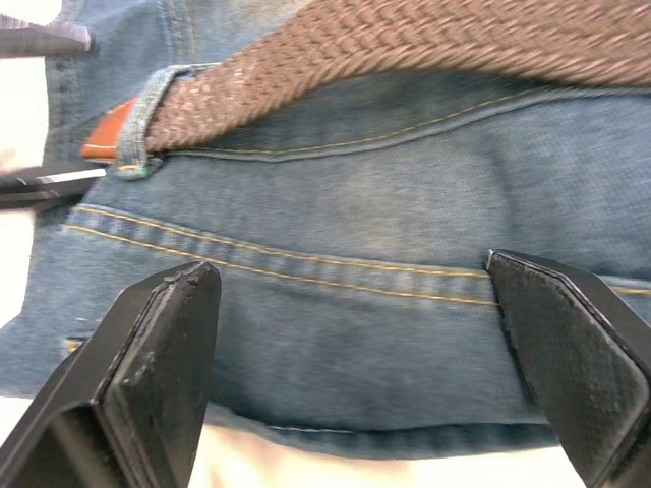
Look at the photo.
1. Give the 3D distance separating the surface at (522, 346) and the surface at (629, 293). I need it in cm.
2.6 cm
2. Depth of the surface at (473, 266) from the viewer (cm)?
10.2 cm
3. So how far is the surface at (566, 159) from the surface at (473, 266) (cm)?
3.3 cm
